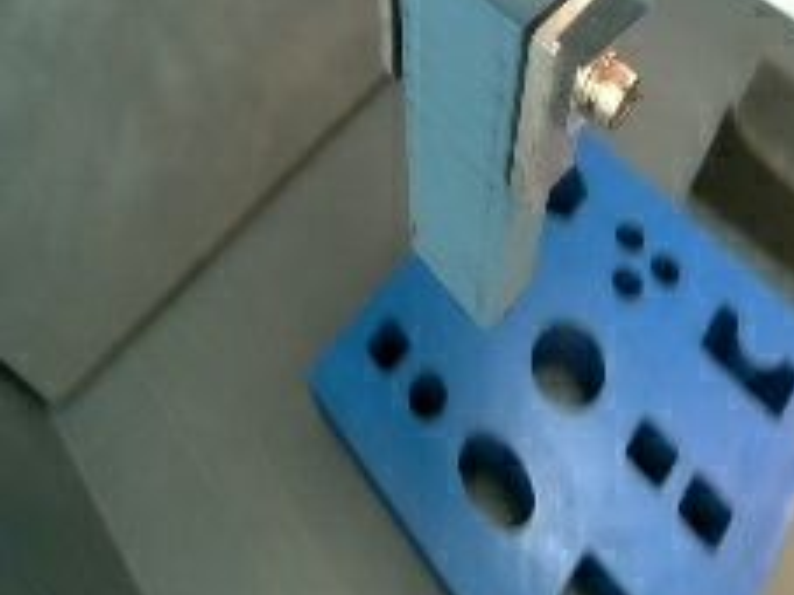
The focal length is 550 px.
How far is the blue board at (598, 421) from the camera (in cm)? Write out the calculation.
Actual size ~ 22.9 cm
Opposite edges: (450, 590), (739, 262)
Apparent size = sqrt((739 - 450)**2 + (590 - 262)**2) = 437 px
Distance from the camera = focal length * actual size / apparent size = 550 * 22.9 / 437 = 28.8 cm
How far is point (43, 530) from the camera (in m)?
0.28
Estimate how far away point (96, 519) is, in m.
0.32
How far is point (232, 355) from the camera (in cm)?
37.0
